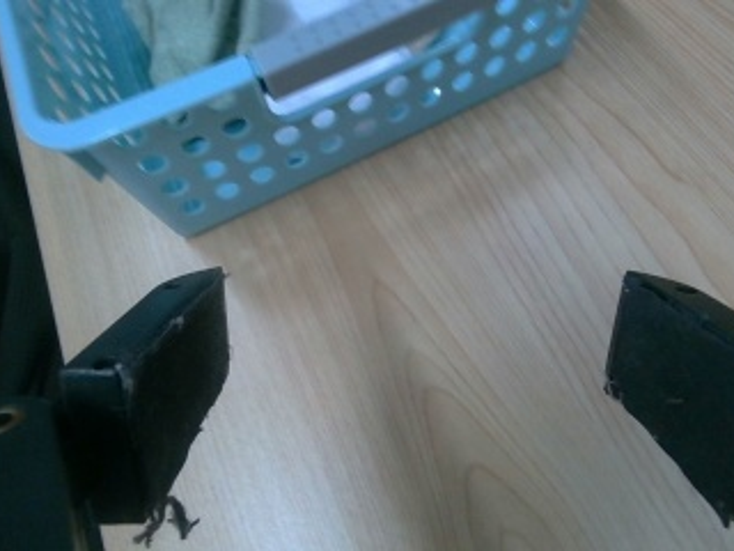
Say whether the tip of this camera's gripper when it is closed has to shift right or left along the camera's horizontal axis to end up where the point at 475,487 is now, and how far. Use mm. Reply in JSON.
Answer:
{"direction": "right", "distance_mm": 28}

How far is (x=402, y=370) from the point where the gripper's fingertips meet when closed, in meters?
0.076

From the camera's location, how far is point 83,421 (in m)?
0.064

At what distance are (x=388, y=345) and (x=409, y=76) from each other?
100 millimetres

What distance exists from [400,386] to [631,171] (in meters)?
0.130

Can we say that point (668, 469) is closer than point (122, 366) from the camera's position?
No

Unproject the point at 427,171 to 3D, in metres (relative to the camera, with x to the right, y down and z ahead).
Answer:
(0.026, -0.045, 0.215)

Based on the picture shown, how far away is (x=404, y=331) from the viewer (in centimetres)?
18.9

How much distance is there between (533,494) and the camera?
6.45 inches

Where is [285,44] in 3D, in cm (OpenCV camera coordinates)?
(-2.3, -6.5, 14.0)

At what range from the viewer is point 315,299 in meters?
0.198

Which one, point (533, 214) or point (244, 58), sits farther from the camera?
point (533, 214)

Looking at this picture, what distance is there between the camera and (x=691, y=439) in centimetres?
7.6

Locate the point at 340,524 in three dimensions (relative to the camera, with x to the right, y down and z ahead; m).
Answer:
(-0.009, 0.084, 0.167)

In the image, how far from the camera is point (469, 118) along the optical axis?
22.3 cm

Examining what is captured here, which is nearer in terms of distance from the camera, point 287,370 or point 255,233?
point 287,370

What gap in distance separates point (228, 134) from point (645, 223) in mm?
161

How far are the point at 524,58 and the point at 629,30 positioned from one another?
0.066m

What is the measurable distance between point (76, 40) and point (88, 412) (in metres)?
0.205

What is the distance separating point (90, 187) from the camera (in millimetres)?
231

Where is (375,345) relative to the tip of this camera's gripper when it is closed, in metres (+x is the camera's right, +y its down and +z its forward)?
(-0.006, 0.018, 0.076)

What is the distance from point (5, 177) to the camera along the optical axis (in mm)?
276

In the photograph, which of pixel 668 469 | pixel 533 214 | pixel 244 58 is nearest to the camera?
pixel 244 58

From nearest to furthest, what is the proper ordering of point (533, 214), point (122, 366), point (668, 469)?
point (122, 366) < point (668, 469) < point (533, 214)

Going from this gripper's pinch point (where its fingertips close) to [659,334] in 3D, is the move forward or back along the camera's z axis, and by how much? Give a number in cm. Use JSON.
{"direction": "back", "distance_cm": 3.0}

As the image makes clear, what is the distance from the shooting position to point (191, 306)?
82mm

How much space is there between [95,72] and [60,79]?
0.153ft
